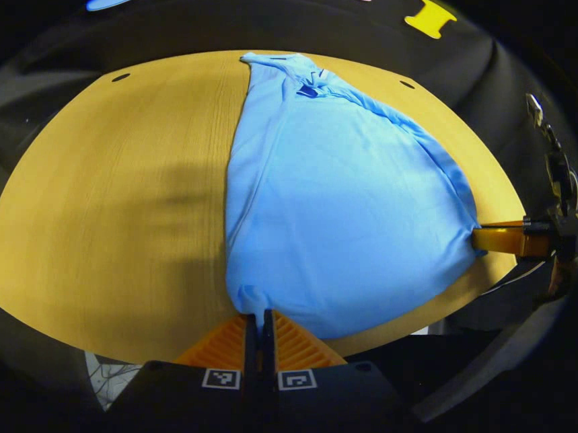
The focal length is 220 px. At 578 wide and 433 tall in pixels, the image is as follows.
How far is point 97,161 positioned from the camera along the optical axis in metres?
0.181

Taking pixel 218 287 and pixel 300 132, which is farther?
pixel 300 132

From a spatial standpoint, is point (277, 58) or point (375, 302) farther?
point (277, 58)

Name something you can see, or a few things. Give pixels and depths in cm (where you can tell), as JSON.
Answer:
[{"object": "light blue shirt", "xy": [344, 201], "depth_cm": 20.0}, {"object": "wooden table", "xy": [101, 201], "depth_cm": 16.0}, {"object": "pale floor", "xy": [112, 376]}]

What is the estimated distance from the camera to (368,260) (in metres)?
0.175

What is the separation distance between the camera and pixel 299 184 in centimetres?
20.1

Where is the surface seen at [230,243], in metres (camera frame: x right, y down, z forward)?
(-0.045, 0.024, 0.161)

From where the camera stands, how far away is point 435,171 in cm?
25.2

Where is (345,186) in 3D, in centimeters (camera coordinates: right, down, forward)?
(5.7, -3.4, 20.9)

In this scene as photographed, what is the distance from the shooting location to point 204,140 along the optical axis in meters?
0.216

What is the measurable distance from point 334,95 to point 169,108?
262 millimetres

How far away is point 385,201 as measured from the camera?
0.210m

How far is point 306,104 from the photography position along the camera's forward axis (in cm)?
27.1

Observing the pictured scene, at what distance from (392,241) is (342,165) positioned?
104mm

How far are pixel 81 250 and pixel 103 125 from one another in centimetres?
23.9

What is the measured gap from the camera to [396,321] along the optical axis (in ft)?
0.509

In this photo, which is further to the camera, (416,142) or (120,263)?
(416,142)

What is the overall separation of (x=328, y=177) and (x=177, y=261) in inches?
6.46
